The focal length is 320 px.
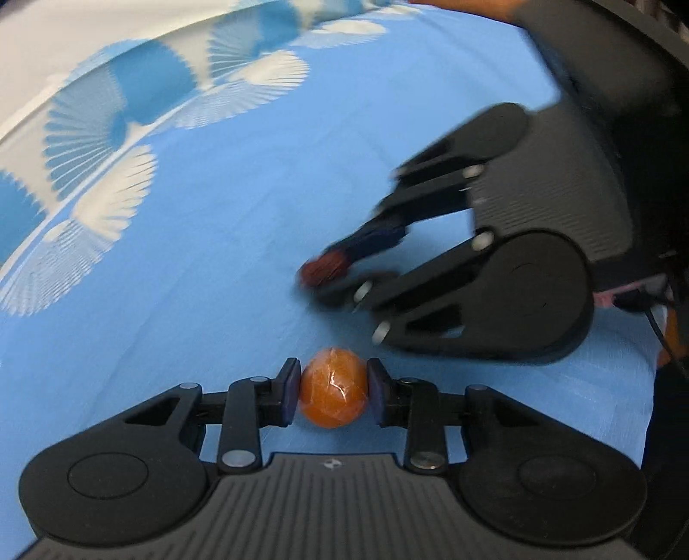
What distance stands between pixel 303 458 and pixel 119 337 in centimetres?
18.8

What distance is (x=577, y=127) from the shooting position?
3.25 inches

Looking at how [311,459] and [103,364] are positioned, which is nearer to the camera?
[311,459]

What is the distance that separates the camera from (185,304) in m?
0.19

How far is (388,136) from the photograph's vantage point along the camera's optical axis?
0.27 m

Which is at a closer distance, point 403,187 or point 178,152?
point 403,187

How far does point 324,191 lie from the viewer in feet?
0.76

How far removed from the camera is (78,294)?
20.9 cm

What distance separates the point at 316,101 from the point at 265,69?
0.582ft

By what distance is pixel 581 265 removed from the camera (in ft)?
0.24

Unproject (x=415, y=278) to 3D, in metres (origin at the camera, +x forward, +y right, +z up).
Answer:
(0.121, 0.031, 0.004)

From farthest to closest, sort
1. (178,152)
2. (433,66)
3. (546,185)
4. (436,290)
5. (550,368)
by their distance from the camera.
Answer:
1. (433,66)
2. (178,152)
3. (550,368)
4. (436,290)
5. (546,185)

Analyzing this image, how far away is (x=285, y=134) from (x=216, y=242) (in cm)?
14.2

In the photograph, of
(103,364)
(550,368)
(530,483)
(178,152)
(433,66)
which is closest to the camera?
(530,483)

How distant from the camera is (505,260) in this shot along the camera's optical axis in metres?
0.09

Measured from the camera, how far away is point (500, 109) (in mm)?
122

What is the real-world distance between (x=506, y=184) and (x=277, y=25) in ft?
1.99

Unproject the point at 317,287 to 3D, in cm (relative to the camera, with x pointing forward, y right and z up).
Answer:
(17.8, -1.0, 0.0)

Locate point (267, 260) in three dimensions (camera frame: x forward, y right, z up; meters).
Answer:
(0.203, -0.044, 0.017)

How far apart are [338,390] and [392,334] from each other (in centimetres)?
3.2

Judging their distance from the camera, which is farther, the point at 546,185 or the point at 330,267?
the point at 330,267

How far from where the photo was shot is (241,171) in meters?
0.26

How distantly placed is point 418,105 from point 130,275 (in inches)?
12.72
